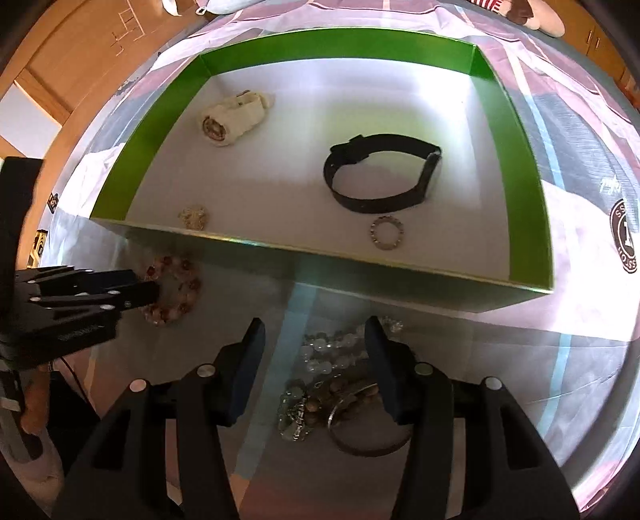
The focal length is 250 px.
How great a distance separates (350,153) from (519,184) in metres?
0.113

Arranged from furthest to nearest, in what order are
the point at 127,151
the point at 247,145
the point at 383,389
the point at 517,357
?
the point at 247,145 > the point at 127,151 > the point at 517,357 > the point at 383,389

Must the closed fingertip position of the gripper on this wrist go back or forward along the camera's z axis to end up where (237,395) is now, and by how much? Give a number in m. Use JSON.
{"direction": "back", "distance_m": 0.058}

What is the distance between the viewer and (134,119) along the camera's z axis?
287 millimetres

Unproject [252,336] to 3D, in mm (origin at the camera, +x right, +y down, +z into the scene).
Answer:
(-27, 32, 100)

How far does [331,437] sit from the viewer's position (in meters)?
0.115

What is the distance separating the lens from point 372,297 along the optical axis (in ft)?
0.470

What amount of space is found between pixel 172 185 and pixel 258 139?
0.095 m

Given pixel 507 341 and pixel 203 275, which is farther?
pixel 203 275

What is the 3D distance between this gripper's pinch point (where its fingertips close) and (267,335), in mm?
39

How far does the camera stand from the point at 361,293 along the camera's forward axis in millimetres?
142

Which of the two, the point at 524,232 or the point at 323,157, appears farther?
the point at 323,157

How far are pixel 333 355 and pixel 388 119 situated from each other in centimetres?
18.7

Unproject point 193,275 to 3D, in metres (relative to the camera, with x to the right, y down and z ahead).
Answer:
(-0.093, 0.010, 0.171)

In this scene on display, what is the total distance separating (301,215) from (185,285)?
10.2cm

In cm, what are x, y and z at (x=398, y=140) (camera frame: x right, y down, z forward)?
(5.6, -8.2, 14.7)

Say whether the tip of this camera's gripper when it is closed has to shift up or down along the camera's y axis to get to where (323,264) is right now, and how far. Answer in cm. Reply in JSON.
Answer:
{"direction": "up", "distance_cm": 3.5}

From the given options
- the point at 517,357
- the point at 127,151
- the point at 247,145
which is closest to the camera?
the point at 517,357

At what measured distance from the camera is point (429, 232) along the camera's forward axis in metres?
0.146

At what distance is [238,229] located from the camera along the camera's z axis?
0.173 m

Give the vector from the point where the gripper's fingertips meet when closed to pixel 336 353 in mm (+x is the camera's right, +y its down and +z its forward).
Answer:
(11, 18, 9)

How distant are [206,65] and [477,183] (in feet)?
0.940

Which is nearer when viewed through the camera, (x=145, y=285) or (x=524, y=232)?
(x=524, y=232)

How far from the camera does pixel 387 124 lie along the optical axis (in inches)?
6.98

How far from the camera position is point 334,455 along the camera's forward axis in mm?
118

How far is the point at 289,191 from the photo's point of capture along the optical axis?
0.174m

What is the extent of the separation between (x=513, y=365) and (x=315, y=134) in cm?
22.9
